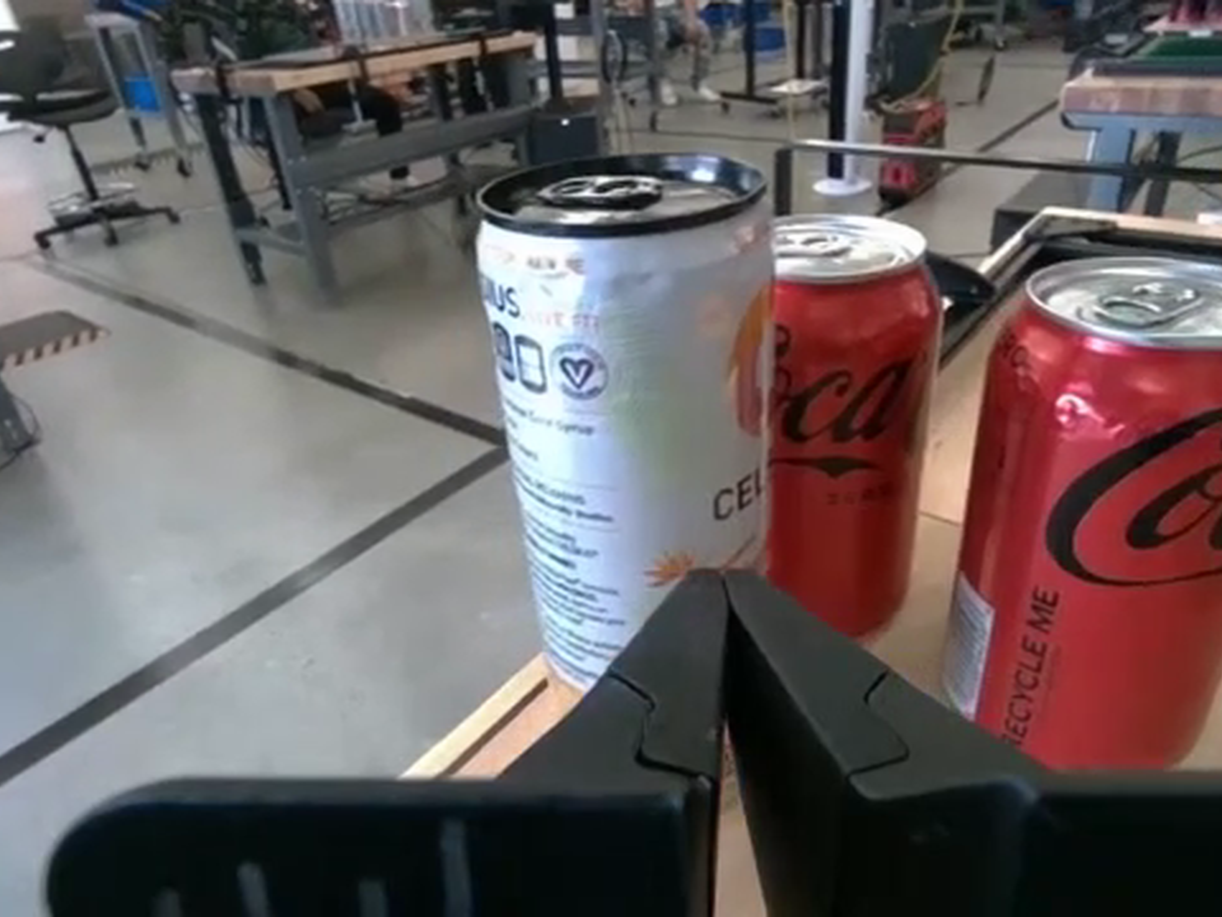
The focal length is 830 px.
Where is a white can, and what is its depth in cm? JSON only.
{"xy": [604, 406], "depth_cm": 14.8}
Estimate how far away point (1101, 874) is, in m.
0.036
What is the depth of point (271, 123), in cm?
298.8
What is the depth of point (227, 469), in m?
2.218
